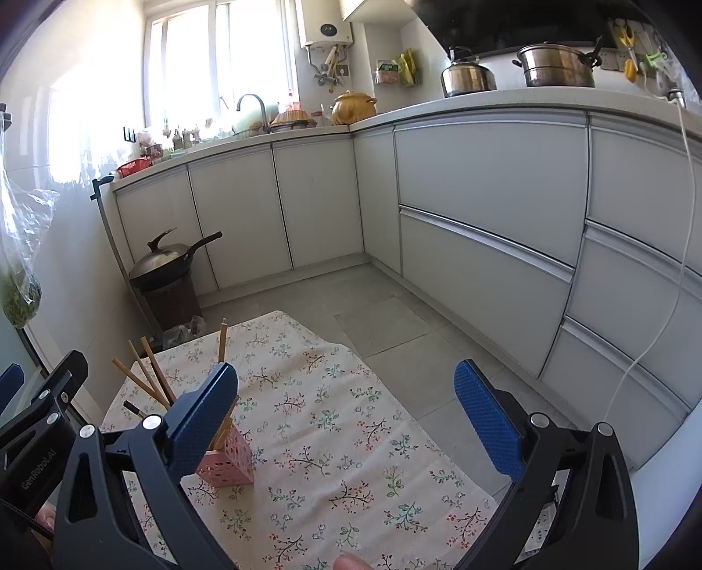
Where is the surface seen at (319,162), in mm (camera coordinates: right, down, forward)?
(-131, -611, 1182)

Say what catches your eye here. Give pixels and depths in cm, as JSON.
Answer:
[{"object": "holder", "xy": [226, 463], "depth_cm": 25.7}, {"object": "chopsticks", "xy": [149, 379], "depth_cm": 26.0}]

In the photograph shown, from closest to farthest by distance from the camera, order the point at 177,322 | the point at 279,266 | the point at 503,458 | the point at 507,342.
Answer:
the point at 503,458 < the point at 507,342 < the point at 177,322 < the point at 279,266

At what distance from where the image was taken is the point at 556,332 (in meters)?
0.488

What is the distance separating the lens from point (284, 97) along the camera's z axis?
4.730 feet

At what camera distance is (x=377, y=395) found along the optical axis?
1.384 feet

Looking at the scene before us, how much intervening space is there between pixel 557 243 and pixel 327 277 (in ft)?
3.734

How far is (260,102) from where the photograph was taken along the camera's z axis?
124.5 centimetres

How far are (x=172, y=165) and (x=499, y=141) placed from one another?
1.232 meters

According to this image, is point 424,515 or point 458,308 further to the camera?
point 458,308

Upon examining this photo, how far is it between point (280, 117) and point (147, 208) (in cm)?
82.3

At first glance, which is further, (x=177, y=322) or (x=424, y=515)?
(x=177, y=322)

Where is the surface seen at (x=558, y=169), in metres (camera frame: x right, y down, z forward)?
(0.423, -0.242, 0.375)

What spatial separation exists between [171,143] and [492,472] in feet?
7.087

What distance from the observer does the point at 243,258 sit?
124.8 centimetres

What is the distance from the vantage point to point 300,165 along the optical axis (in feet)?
3.799

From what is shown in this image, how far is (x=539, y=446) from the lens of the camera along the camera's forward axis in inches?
2.07

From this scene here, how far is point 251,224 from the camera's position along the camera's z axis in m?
1.193
